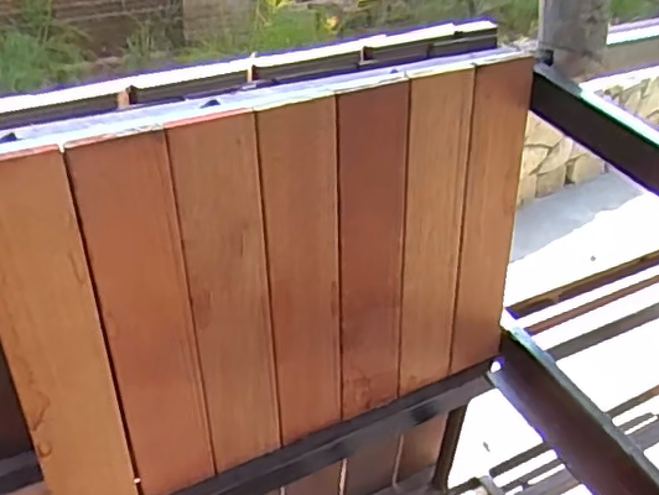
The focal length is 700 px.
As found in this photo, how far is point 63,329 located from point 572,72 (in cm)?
50.8

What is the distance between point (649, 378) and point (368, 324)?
1.01 meters

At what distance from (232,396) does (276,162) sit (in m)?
0.22

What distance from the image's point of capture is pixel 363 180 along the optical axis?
0.57 metres

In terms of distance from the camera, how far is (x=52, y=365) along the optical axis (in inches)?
19.82

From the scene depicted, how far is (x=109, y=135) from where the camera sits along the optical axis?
0.46m

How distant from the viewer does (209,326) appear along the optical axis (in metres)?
0.56

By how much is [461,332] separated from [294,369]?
19.8 centimetres

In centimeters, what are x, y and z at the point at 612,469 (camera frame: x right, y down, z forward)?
(26.5, 20.8, 65.2)

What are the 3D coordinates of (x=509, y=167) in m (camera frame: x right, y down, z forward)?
(0.170, -0.076, 0.658)

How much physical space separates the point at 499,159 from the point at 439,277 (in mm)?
128

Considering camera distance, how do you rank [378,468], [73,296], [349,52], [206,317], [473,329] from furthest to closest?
[378,468] > [473,329] > [349,52] > [206,317] > [73,296]

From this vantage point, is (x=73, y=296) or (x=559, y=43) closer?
(x=73, y=296)

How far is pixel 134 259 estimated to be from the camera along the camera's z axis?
50.1cm

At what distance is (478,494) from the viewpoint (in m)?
0.92

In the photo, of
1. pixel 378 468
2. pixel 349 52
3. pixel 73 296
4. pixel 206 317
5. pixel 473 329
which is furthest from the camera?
pixel 378 468

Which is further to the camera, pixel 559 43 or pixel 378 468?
pixel 378 468

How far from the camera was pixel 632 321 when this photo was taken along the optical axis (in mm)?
870

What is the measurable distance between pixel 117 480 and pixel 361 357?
0.798 feet

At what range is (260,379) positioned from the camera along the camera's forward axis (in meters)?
0.62

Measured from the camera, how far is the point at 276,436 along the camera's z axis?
0.66 m

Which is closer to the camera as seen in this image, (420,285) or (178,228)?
(178,228)

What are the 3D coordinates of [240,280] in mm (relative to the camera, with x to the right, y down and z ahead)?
(-71, 26, 559)
